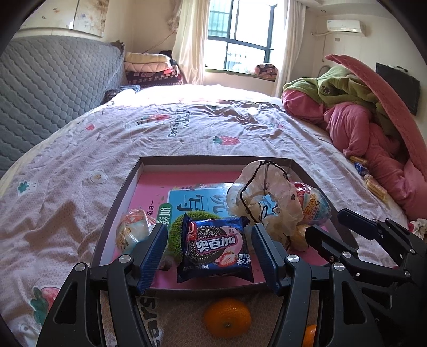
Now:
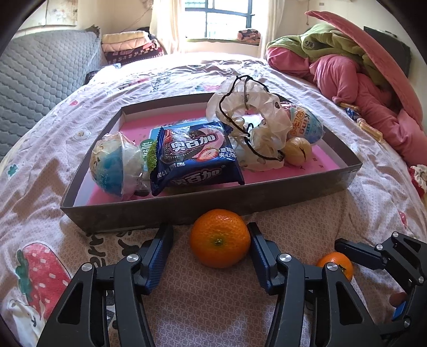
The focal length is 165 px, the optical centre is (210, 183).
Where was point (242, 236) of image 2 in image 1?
[246, 322]
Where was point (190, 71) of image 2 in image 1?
[209, 112]
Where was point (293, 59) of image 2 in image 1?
[308, 104]
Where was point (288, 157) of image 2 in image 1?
[294, 245]
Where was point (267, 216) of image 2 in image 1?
[267, 297]
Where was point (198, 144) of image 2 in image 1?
[220, 245]
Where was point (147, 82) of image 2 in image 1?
[166, 121]
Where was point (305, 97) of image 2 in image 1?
[317, 153]
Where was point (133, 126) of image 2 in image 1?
[151, 180]
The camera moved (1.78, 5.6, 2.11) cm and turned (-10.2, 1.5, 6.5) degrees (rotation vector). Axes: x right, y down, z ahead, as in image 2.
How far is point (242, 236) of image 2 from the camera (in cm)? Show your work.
In image 1: (246, 322)
Lens distortion: too large to triangulate
Depth by eye ≈ 9.2 cm
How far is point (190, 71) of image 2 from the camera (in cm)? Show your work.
In image 1: (209, 112)
Lens distortion: too large to triangulate
Depth by eye ≈ 51.1 cm
